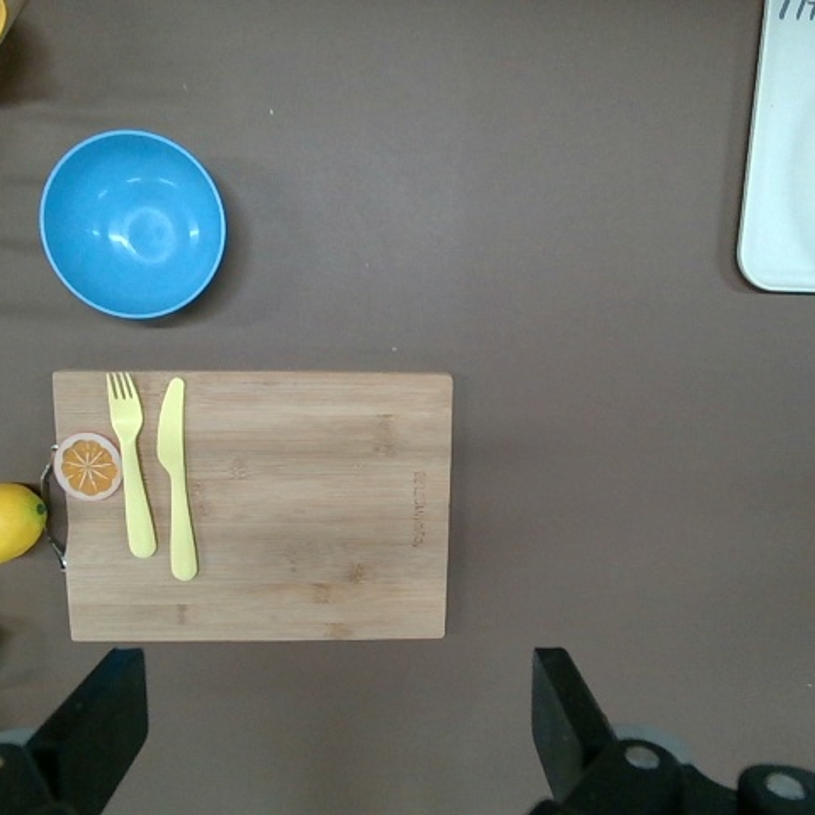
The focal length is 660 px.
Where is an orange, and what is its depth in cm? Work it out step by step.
Position in the image: (89, 459)
Edges: (87, 433), (87, 500)
Apparent span = 500 - 433 = 67 px
Physical span ≈ 5.6 cm
Distance = focal length * physical span / apparent span = 660 * 5.6 / 67 = 55.2 cm
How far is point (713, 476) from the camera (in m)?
0.591
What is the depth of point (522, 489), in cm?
58.4
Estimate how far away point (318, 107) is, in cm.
52.8
